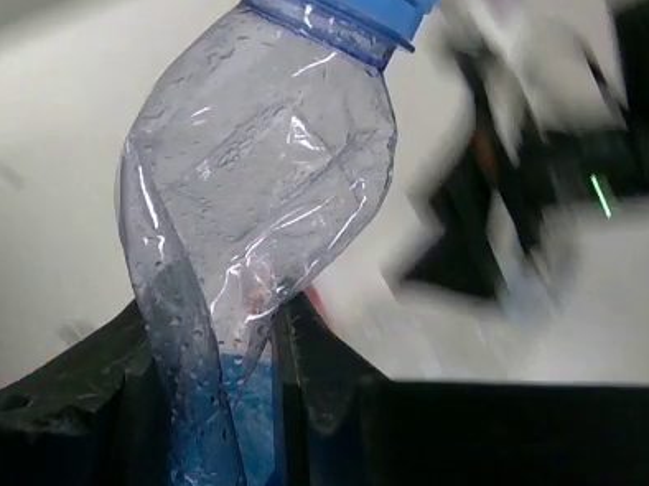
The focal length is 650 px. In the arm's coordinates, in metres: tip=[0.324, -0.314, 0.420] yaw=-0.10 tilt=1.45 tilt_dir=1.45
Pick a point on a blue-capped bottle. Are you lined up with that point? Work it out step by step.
Blue-capped bottle: at (259, 150)
Spot straight below the gripper: (230, 287)
Gap right in the picture ≈ 0.000 m
Gap up in the picture ≈ 0.003 m
Picture right, in the arm's axes = (cos(yaw), sin(yaw)) = (cos(-0.10), sin(-0.10)) = (0.995, -0.100)
Picture up, in the arm's axes = (-sin(yaw), cos(yaw)) = (0.100, 0.995)
Move = gap right × picture right + gap up × picture up = 0.000 × (0.995, -0.100) + 0.003 × (0.100, 0.995) = (0.000, 0.003) m
Goal = tip + move = (0.324, -0.314) + (0.000, 0.003) = (0.324, -0.311) m
Distance to move = √(0.000² + 0.003²) = 0.003 m
Lined up (within 0.02 m)? 0.003 < 0.02, so yes
